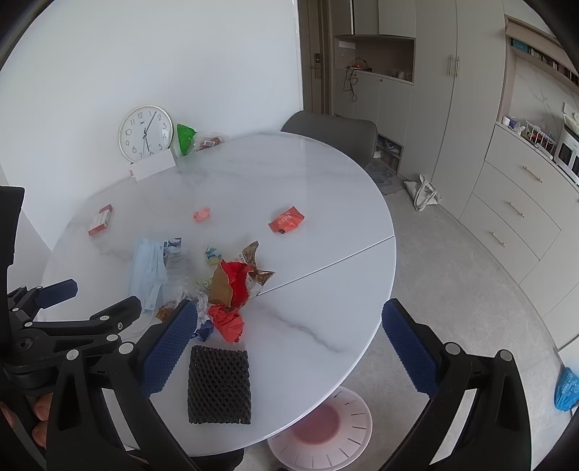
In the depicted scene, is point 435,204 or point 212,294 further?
point 435,204

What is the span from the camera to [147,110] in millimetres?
660

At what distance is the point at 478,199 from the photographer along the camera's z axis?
123.7cm

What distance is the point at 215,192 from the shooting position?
639 mm

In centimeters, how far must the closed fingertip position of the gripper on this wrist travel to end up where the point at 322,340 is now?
24.7

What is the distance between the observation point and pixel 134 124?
0.665 meters

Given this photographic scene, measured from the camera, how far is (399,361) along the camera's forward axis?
0.896m

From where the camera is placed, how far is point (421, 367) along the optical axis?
0.068 metres

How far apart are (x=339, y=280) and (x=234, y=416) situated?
0.983ft

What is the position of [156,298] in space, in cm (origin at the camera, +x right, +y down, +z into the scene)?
(-27.5, 12.5, 39.4)

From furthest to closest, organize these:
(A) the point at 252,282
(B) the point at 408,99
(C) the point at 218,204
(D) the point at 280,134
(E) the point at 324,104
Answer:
1. (E) the point at 324,104
2. (B) the point at 408,99
3. (D) the point at 280,134
4. (C) the point at 218,204
5. (A) the point at 252,282

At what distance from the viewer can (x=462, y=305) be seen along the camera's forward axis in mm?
1044

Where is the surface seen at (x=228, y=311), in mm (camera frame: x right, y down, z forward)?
(-96, 116, 333)

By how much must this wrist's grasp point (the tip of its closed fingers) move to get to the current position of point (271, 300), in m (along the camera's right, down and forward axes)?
(-0.033, 0.075, 0.260)

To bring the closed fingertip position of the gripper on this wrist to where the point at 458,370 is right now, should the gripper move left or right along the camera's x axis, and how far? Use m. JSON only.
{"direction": "right", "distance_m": 0.060}

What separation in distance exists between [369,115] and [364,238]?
83.60 inches

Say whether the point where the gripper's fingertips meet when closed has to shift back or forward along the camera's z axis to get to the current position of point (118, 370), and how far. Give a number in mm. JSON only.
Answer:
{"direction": "back", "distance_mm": 78}

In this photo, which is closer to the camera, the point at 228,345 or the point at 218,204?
the point at 228,345

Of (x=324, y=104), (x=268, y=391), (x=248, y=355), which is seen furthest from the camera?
(x=324, y=104)

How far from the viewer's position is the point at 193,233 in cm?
52.3

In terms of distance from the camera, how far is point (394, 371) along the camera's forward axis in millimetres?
865

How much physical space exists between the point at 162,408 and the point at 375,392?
0.942 meters

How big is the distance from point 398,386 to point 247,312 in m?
0.942

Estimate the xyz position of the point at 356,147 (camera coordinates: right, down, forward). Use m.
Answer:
(0.273, -0.367, 0.822)

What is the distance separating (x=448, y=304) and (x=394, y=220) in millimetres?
769

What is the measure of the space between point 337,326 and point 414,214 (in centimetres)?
162.0

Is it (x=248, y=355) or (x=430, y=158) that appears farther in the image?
(x=430, y=158)
